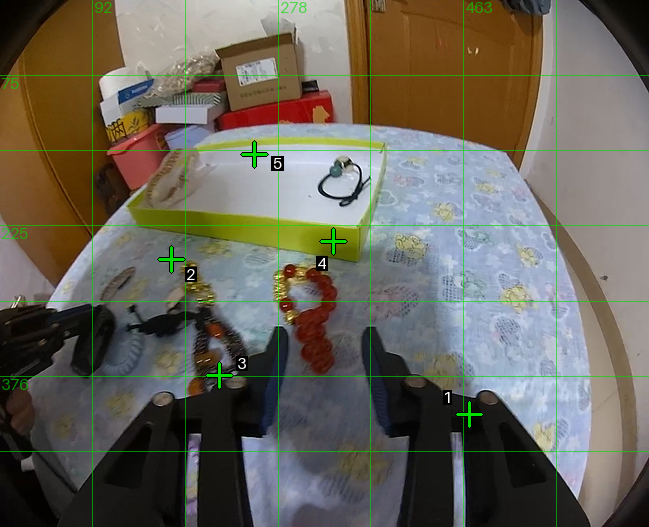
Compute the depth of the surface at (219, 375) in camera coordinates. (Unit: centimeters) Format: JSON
{"result_cm": 12.9}
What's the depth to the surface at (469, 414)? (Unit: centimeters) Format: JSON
{"result_cm": 6.1}
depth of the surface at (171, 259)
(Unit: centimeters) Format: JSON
{"result_cm": 20.2}
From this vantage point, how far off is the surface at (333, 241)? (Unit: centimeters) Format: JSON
{"result_cm": 16.9}
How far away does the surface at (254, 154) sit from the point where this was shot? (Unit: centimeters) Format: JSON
{"result_cm": 29.8}
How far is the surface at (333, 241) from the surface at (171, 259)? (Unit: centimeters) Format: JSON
{"result_cm": 15.2}
